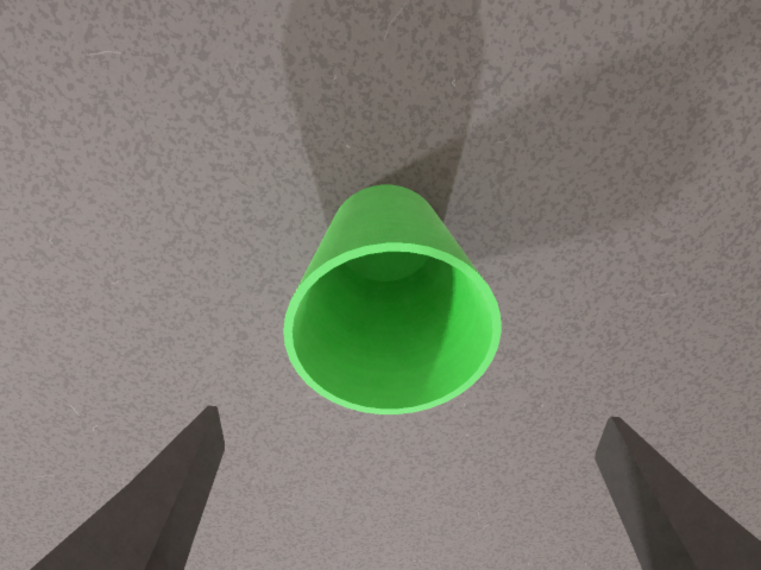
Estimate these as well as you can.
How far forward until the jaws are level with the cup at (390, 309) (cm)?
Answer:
Roughly 10.5 cm.
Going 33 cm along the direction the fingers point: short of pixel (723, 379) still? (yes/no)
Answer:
No.
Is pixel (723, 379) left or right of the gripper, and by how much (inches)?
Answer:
8.0 in to the right.
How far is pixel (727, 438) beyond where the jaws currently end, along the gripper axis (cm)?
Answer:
Roughly 14.1 cm.
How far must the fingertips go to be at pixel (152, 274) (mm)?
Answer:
Roughly 181 mm.
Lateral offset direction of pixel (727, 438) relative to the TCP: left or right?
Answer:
Right.
